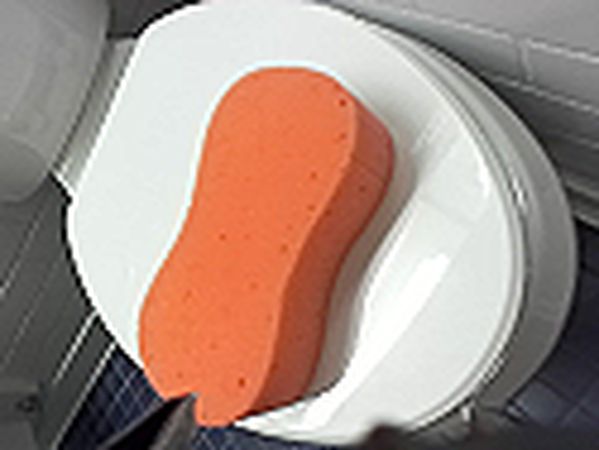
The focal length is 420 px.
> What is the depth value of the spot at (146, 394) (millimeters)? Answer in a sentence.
From the lens, the spot at (146, 394) is about 978 millimeters away.
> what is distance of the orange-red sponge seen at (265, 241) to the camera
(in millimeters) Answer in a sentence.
From the lens, the orange-red sponge seen at (265, 241) is about 244 millimeters away.
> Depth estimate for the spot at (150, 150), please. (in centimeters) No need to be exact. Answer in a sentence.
Measured from the camera, the spot at (150, 150) is 43 centimeters away.
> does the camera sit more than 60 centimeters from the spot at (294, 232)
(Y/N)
N
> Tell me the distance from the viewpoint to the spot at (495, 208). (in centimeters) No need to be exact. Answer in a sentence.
In camera coordinates, the spot at (495, 208) has a depth of 25 centimeters.
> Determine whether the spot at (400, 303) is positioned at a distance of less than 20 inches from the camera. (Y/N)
Y
